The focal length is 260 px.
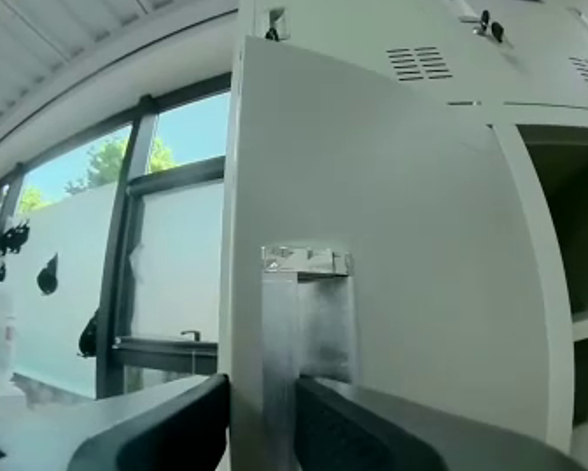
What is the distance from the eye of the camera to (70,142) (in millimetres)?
1608

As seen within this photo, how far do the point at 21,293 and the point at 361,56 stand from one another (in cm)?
230.0

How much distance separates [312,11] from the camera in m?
0.351

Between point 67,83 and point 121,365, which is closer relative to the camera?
point 121,365

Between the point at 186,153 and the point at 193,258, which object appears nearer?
the point at 193,258

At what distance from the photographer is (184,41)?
3.834ft

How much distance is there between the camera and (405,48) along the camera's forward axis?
292 millimetres

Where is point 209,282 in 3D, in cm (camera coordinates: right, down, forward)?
(-35.0, 19.6, 104.5)

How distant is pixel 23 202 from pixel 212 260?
6.760ft

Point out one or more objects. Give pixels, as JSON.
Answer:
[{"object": "latch plate", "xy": [308, 352]}, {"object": "locker door", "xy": [405, 230]}]

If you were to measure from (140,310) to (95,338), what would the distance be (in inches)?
11.05

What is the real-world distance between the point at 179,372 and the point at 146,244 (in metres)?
0.628

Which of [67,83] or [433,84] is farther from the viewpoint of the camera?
[67,83]

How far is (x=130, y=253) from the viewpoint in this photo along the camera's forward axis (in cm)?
114.0

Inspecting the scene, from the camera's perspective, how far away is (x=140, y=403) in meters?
0.063

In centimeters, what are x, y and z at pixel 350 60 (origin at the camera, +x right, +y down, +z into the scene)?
(7.5, -21.9, 29.9)

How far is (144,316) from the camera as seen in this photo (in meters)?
1.054

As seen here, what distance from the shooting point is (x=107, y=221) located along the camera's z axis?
1.268 m
